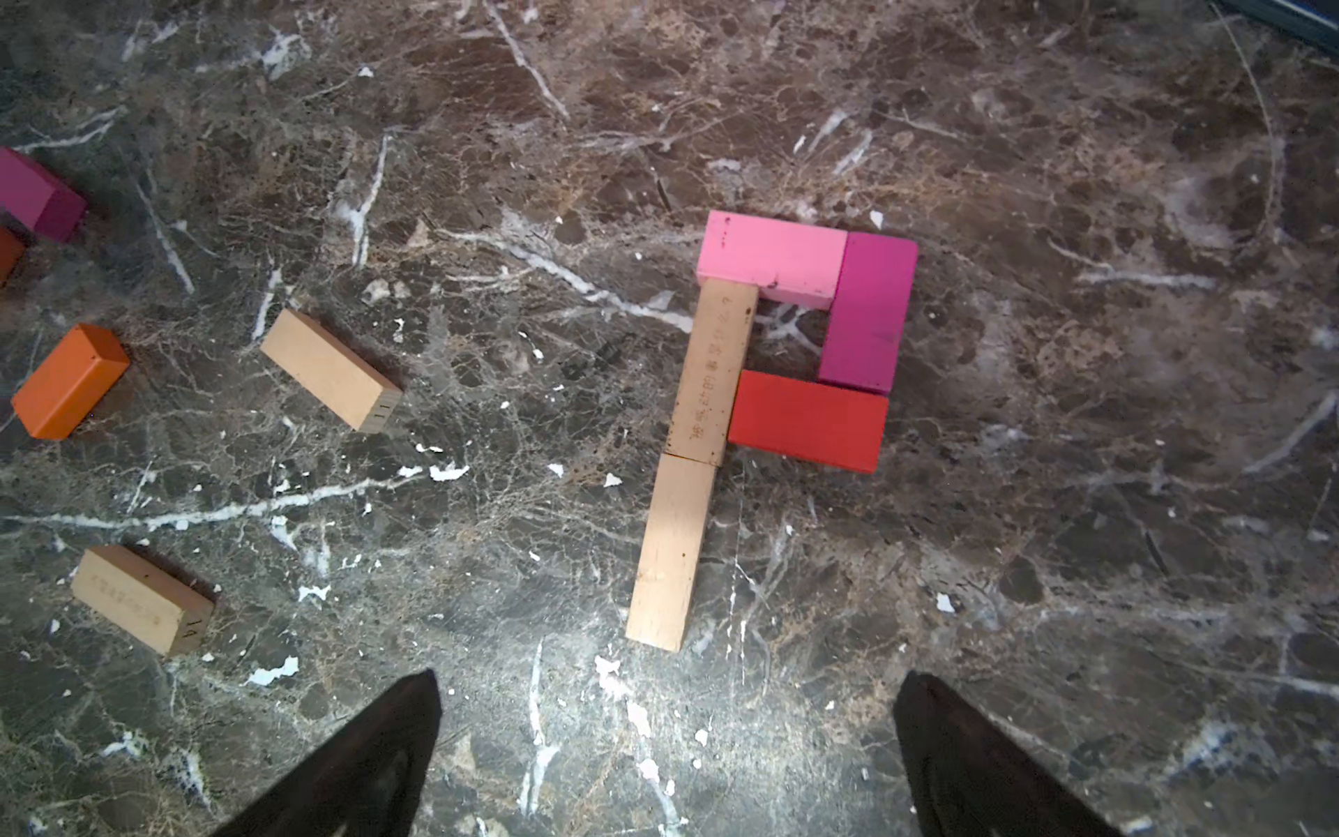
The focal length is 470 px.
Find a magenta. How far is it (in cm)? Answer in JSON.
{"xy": [865, 317], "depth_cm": 19.4}
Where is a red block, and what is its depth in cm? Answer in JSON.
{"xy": [807, 419], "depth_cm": 19.4}
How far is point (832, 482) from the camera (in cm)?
20.5
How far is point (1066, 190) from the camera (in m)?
0.20
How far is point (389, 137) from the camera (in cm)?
26.1
